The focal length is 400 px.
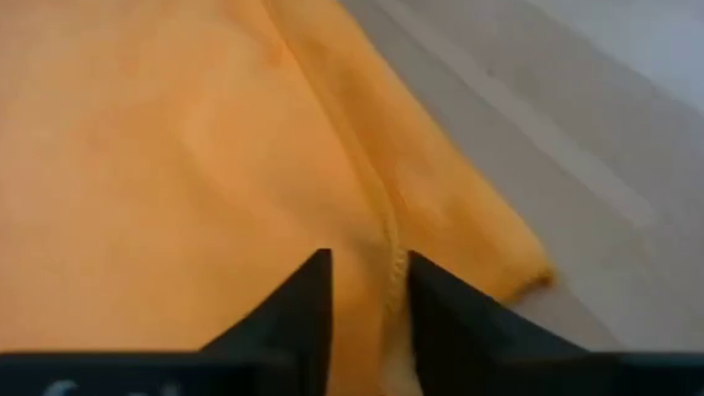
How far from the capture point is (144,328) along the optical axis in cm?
12.9

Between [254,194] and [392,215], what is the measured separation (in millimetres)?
53

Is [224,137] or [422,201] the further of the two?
[224,137]

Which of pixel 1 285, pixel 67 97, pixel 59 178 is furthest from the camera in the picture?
pixel 67 97

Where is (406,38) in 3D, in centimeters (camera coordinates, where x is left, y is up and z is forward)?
(-2.6, 7.8, 19.6)

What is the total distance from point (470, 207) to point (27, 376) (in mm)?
127

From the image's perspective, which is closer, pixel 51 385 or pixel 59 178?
pixel 51 385

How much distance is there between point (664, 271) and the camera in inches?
5.20

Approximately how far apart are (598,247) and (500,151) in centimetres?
4.8

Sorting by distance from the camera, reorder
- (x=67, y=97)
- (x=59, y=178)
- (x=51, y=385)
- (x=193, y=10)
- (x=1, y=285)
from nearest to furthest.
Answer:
(x=51, y=385) → (x=1, y=285) → (x=59, y=178) → (x=67, y=97) → (x=193, y=10)

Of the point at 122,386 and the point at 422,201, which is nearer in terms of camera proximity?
the point at 122,386

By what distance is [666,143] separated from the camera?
0.16 m

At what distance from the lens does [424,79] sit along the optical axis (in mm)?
182

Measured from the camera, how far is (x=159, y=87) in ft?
0.61

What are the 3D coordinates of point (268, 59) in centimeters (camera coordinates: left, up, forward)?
(4.0, 6.6, 19.1)

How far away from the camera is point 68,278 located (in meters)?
0.14

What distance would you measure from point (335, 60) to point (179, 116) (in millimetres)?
75

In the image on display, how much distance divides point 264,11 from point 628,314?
20.6 cm

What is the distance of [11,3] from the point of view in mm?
221

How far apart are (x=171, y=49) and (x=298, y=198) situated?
116 mm

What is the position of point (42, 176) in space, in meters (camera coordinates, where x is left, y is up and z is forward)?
(0.132, 0.009, 0.163)

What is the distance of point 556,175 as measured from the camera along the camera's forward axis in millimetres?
153

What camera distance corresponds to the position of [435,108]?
17.2 centimetres
